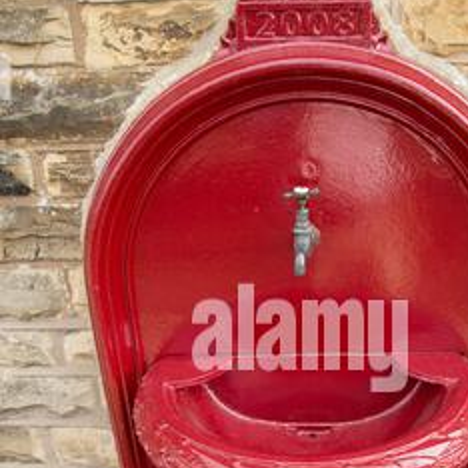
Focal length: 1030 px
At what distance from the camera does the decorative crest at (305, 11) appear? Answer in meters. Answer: 1.82
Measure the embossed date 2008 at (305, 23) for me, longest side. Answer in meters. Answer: 0.21
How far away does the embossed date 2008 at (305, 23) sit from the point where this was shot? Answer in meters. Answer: 1.83
